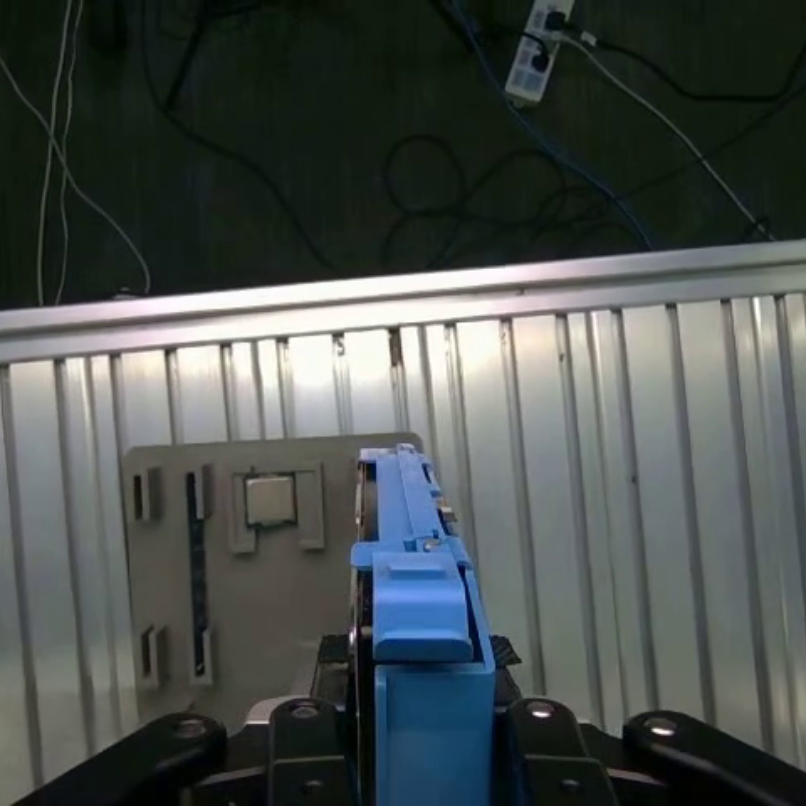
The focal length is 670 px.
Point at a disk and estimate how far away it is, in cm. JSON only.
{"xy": [413, 586], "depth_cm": 12.3}
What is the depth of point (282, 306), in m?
0.47
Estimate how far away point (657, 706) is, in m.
0.47
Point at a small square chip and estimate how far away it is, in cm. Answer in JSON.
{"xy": [269, 499], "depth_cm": 45.5}
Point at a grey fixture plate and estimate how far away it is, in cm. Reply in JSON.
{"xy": [172, 580], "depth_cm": 46.1}
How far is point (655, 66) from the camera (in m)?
1.33
